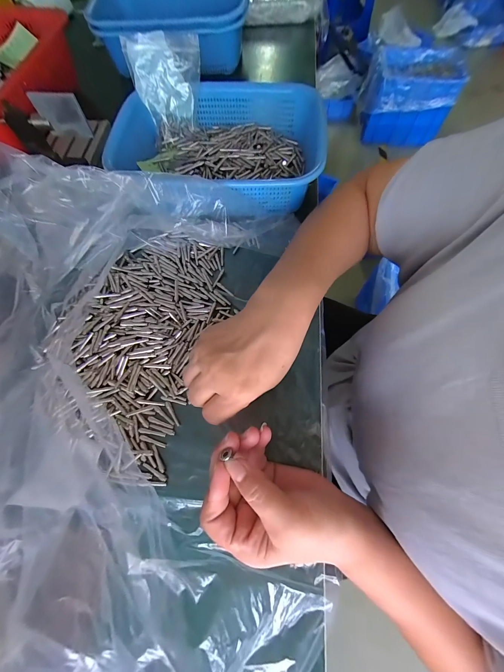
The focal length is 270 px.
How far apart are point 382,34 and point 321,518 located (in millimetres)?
2543

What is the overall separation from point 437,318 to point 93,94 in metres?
0.786

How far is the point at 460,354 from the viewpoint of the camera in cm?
18.1

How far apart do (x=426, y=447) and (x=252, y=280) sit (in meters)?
0.249

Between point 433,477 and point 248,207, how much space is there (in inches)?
13.92

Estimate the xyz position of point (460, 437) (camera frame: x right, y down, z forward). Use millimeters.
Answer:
(134, 66, 173)

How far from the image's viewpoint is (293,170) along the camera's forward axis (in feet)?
1.334

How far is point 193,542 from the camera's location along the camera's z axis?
9.46 inches

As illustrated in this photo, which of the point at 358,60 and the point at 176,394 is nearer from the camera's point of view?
the point at 176,394

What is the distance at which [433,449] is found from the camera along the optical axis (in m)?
0.187

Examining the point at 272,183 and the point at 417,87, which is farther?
the point at 417,87

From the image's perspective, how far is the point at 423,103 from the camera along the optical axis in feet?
4.491

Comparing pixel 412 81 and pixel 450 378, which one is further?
pixel 412 81

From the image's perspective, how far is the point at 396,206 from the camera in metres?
0.245

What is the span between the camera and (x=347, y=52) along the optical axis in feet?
5.974

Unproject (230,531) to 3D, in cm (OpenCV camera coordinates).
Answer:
(-1.6, 14.6, 20.0)

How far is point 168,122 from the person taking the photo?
1.412 ft

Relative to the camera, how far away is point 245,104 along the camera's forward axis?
424mm

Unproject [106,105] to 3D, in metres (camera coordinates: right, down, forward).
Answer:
(-0.329, -0.522, 0.607)

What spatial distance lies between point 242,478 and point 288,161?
43.0 centimetres

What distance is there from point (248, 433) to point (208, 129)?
0.487 m

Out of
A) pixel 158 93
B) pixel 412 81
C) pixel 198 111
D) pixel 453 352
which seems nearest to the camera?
pixel 453 352

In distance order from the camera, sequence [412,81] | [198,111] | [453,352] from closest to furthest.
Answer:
[453,352] → [198,111] → [412,81]
